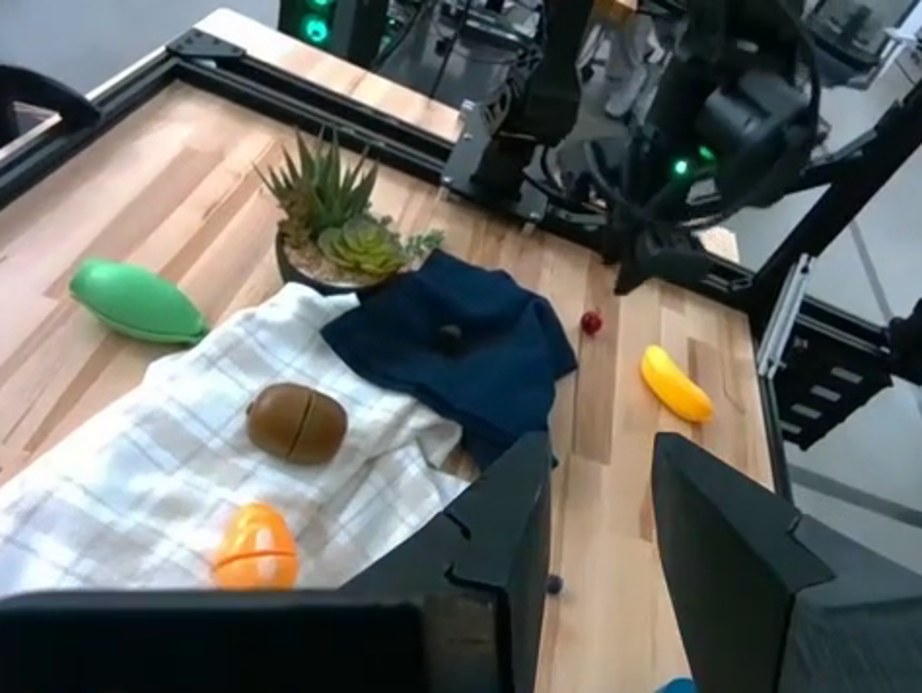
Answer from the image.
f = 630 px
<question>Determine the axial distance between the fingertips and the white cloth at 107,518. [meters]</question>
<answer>0.211 meters ahead.</answer>
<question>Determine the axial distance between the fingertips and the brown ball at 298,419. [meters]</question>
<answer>0.290 meters ahead.</answer>
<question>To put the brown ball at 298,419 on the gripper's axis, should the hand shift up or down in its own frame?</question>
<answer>Move the gripper down.</answer>
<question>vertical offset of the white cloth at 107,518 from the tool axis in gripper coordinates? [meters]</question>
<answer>It's 0.157 meters down.</answer>
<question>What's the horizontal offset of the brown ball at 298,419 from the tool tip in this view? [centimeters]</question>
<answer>Should be 18.5 centimeters to the left.</answer>
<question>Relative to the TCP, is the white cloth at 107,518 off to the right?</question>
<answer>Nope</answer>
